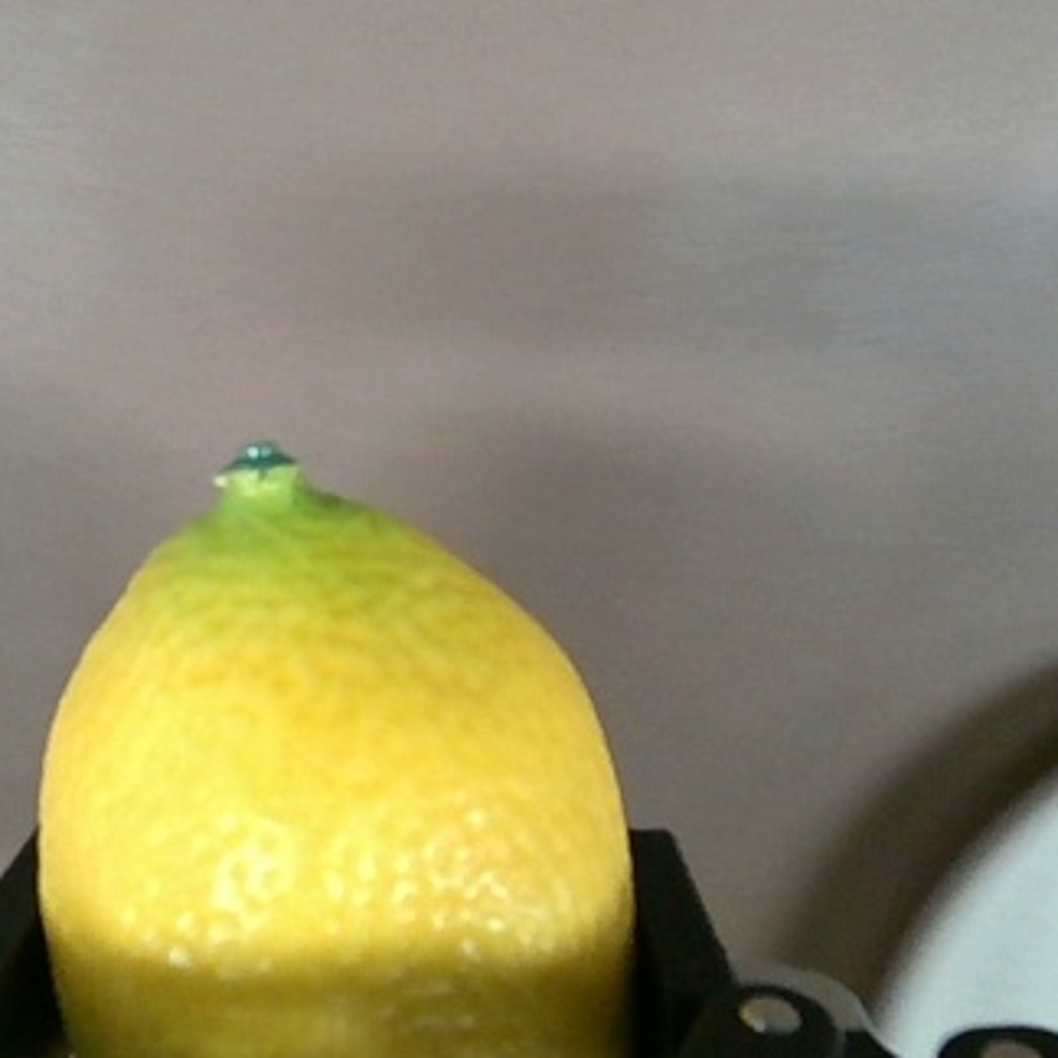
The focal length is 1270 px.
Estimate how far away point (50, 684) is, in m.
0.239
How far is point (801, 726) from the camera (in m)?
0.257
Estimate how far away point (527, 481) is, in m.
0.243
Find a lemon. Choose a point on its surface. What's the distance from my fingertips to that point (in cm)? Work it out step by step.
Where the fingertips would meet: pixel (358, 917), depth ≈ 16.4 cm
Lemon: pixel (337, 857), depth ≈ 10.9 cm
Forward = object depth - fingertip depth = 10.9 - 16.4 = -5.5 cm
Right of the fingertips ≈ 0.2 cm
Down from the fingertips ≈ -2.6 cm
Distance = √(forward² + right² + down²) = √((-5.5)² + 0.2² + (-2.6)²) = 6.1 cm
